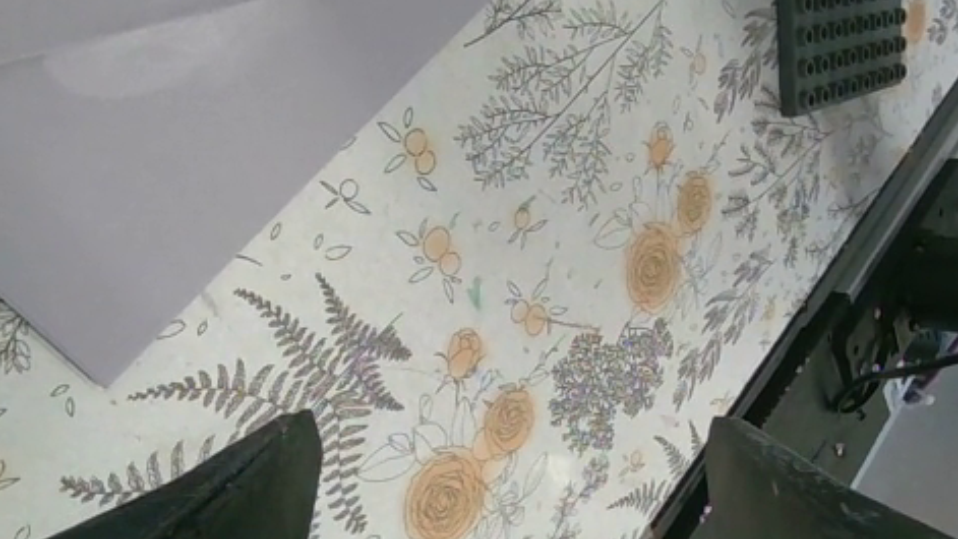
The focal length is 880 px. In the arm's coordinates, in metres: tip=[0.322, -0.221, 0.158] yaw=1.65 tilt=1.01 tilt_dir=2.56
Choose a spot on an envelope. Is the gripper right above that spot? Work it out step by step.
Envelope: pixel (90, 64)
Going straight down, the gripper lands at: (166, 340)
Offset right in the picture ~ -0.017 m
Offset up in the picture ~ 0.076 m
Picture right, in the arm's axes = (cos(yaw), sin(yaw)) = (cos(1.65), sin(1.65)) = (-0.079, 0.997)
Picture up, in the arm's axes = (-sin(yaw), cos(yaw)) = (-0.997, -0.079)
Move = offset right * picture right + offset up * picture up = -0.017 * (-0.079, 0.997) + 0.076 * (-0.997, -0.079) = (-0.074, -0.023) m
Target = tip + move = (0.322, -0.221) + (-0.074, -0.023) = (0.248, -0.244) m
Distance to move = sqrt((-0.074)**2 + (-0.023)**2) = 0.077 m
Lined up (within 0.02 m)? 0.077 >= 0.02, so no
